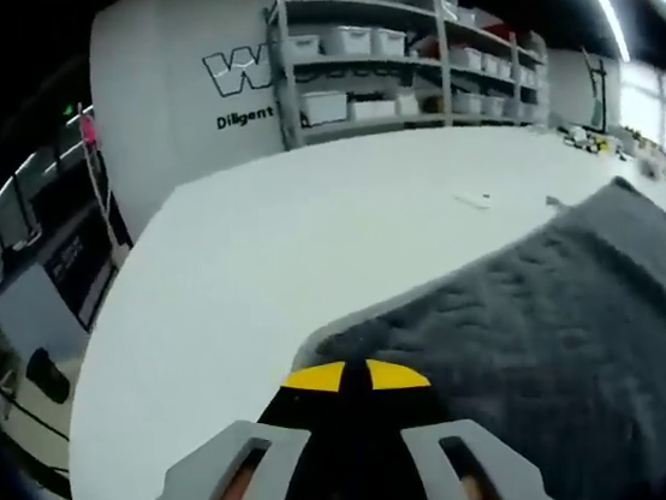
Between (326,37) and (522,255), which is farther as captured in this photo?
(326,37)

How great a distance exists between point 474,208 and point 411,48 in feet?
9.739

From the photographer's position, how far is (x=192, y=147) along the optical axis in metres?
1.773

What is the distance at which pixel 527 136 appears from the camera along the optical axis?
29.66 inches

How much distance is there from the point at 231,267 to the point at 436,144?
582 mm

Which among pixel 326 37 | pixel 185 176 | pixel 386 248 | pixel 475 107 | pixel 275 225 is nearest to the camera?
pixel 386 248

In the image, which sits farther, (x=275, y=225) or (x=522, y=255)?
(x=275, y=225)

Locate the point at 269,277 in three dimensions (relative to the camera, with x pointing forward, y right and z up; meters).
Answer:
(0.212, -0.054, -0.023)

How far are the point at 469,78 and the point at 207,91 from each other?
10.439ft

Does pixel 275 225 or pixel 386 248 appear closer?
pixel 386 248

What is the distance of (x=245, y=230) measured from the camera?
29.6 cm

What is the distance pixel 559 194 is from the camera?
0.283 meters

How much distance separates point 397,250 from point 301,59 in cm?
183.2

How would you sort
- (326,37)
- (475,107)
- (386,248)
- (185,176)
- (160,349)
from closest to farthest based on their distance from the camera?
(160,349) → (386,248) → (326,37) → (185,176) → (475,107)

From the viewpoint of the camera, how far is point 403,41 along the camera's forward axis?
5.054ft

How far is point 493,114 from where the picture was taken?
2350 millimetres

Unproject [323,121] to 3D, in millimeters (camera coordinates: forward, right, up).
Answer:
(1918, -87, 1044)

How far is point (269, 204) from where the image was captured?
353 mm

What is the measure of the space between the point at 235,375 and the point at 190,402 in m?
0.036

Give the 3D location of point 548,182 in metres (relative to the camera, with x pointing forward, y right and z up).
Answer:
(0.327, 0.383, 0.124)

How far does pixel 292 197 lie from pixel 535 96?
4742 mm

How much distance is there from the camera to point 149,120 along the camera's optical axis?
1.433 metres

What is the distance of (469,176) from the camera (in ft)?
1.184
